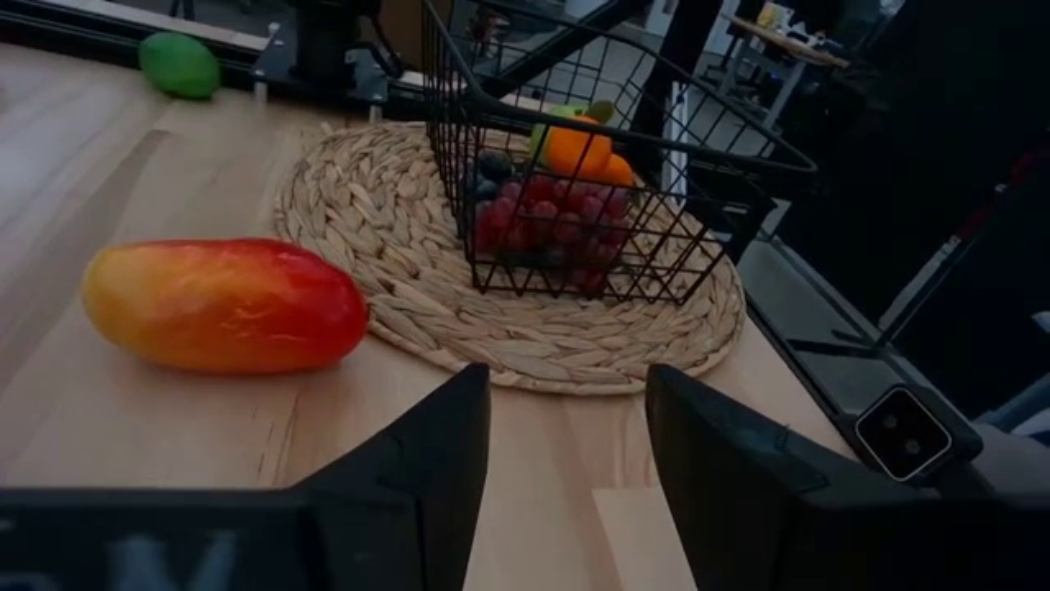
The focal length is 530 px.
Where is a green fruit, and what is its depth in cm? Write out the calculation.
Location: (176, 59)
Edge pixels: (173, 94), (185, 34)
Size in the image = √((185 − 173)² + (94 − 34)²) = 61 px
True size ≈ 5.2 cm
Distance = focal length × true size / size in the image = 530 × 5.2 / 61 = 45.2 cm
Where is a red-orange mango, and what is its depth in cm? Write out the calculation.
Location: (220, 306)
Edge pixels: (224, 240), (224, 373)
Size in the image = 373 − 240 = 133 px
True size ≈ 6.0 cm
Distance = focal length × true size / size in the image = 530 × 6.0 / 133 = 23.9 cm
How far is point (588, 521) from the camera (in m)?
0.246
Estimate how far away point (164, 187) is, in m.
0.354
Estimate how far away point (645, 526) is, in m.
0.252
